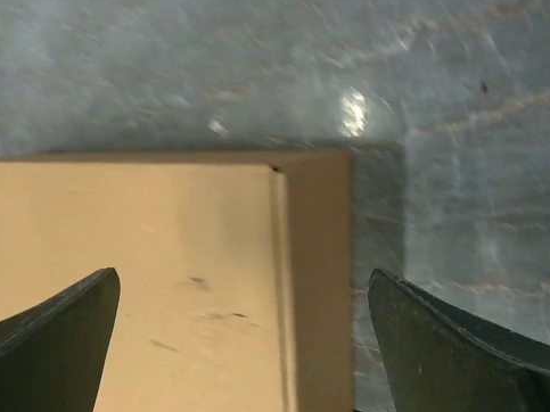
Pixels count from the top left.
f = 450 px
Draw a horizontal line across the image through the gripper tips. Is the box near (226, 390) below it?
Yes.
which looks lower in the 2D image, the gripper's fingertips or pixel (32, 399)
In the 2D image, pixel (32, 399) appears lower than the gripper's fingertips.
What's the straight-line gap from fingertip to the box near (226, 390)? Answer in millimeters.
The fingertips are 72 mm from the box near (226, 390).
